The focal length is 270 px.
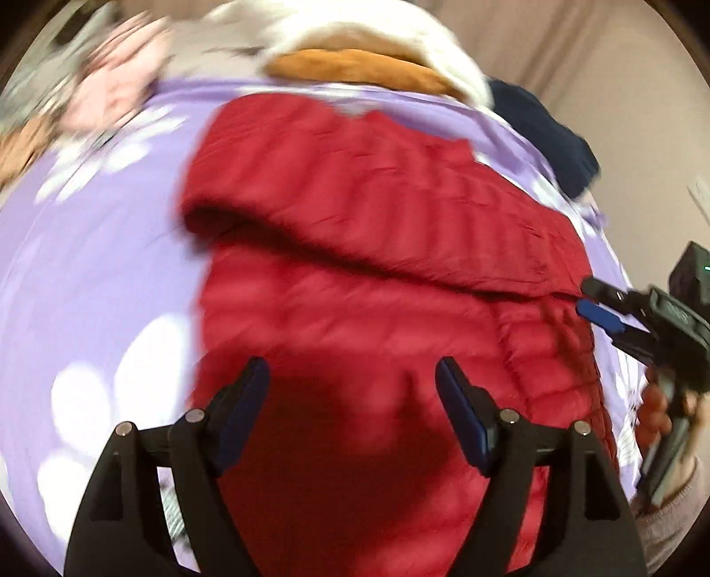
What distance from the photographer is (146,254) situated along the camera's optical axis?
165 mm

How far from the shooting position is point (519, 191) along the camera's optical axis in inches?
11.99

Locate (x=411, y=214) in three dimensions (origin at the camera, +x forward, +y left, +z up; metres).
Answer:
(0.178, -0.037, 0.052)

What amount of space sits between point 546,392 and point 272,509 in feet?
0.624

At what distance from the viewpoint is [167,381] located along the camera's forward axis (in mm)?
126

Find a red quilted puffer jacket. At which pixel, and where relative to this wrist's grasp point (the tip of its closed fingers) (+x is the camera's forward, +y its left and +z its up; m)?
(377,248), offset (0.032, -0.013, 0.060)

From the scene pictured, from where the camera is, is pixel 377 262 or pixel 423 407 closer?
pixel 423 407

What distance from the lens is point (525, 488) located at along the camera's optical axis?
0.139 ft

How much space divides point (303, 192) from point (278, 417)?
0.122 m

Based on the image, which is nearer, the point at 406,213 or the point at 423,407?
the point at 423,407

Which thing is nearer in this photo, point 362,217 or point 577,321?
point 362,217

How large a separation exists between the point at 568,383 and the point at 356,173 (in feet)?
0.771

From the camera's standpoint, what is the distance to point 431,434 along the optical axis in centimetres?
12.5

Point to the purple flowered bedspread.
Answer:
(89, 248)

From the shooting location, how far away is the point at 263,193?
13.4 cm

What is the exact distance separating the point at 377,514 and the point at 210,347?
121 millimetres

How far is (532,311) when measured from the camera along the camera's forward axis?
0.200 meters

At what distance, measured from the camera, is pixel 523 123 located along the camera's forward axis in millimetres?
416

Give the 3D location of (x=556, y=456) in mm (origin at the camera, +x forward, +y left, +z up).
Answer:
(56, -63, -52)
